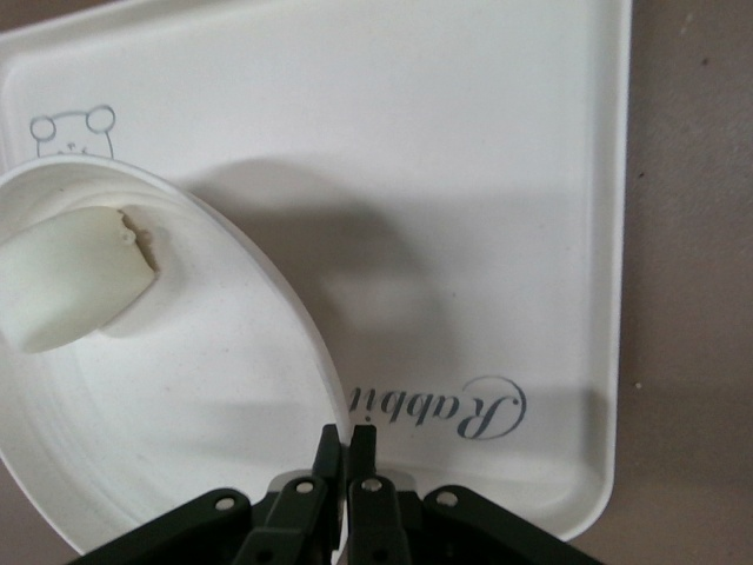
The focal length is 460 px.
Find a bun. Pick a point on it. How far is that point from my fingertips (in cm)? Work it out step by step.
Where the fingertips would meet: pixel (349, 450), depth: about 16.4 cm
Bun: pixel (71, 288), depth: about 15.9 cm
Forward = object depth - fingertip depth = 15.9 - 16.4 = -0.5 cm
Right of the fingertips: about -9.8 cm
Down from the fingertips: about -5.8 cm
Straight-line distance = sqrt(forward^2 + right^2 + down^2) = sqrt((-0.5)^2 + (-9.8)^2 + (-5.8)^2) = 11.4 cm
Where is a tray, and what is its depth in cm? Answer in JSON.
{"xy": [471, 236], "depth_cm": 16.8}
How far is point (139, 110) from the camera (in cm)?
20.9
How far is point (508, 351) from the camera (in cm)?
17.0
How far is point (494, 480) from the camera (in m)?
0.180
